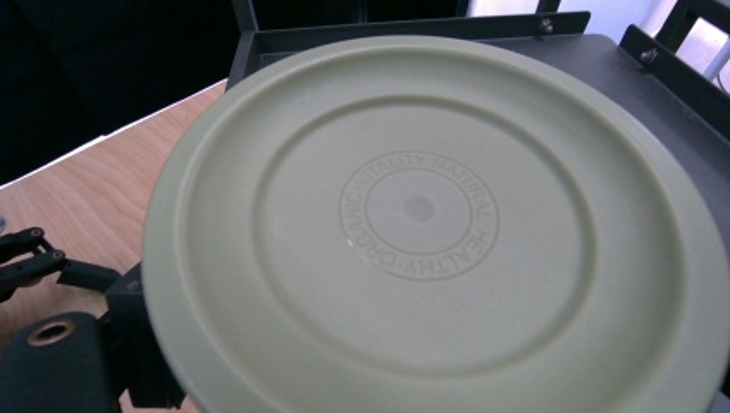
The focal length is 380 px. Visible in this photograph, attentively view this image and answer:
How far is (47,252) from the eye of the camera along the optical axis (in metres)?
0.267

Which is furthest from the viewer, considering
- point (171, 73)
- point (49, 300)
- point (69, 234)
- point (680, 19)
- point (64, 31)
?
point (171, 73)

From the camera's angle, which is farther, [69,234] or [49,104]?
[49,104]

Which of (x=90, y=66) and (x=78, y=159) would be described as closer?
(x=78, y=159)

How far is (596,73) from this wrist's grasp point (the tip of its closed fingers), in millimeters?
253

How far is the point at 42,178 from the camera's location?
0.394m

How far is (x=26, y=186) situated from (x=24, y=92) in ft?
2.570

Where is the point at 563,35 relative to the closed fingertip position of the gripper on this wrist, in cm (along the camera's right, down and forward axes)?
(15.9, -15.1, 20.1)

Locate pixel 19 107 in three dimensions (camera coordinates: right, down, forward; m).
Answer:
(-0.869, -0.249, 0.938)

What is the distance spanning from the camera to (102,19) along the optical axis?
3.106 ft

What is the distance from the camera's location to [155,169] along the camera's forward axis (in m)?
0.399

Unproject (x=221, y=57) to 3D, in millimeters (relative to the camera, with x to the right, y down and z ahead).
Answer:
(-465, -483, 1211)

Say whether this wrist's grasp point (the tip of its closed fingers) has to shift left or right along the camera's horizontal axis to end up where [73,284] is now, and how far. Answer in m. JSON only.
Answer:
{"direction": "left", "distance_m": 0.229}

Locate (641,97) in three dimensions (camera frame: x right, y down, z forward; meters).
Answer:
(0.190, -0.075, 0.254)

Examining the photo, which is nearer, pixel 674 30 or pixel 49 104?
pixel 674 30

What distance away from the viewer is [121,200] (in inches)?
14.56

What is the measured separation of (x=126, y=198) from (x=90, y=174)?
0.215 feet

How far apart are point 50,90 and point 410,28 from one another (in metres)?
1.087

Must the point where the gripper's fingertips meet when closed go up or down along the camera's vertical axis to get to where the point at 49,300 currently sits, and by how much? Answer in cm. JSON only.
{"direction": "down", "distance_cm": 6.9}

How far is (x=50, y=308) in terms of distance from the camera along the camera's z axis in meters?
0.294

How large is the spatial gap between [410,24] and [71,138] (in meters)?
1.146

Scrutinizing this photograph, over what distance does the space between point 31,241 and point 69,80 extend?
3.147 feet

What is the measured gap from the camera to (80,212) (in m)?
0.361

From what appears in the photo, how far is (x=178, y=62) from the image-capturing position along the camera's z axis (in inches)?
44.51

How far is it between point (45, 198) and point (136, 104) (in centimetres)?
88.2

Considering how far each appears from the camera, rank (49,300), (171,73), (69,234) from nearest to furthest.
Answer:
(49,300) → (69,234) → (171,73)

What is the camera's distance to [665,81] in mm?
260
